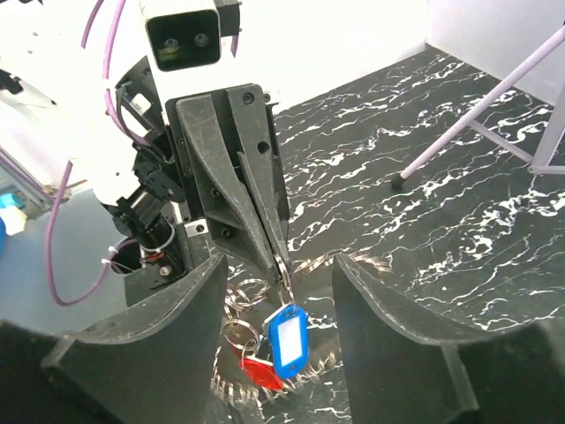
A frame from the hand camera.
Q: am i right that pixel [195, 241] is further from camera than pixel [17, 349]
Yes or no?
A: Yes
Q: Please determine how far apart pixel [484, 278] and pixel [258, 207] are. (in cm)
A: Around 40.6 cm
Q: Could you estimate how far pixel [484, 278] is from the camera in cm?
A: Around 46.9 cm
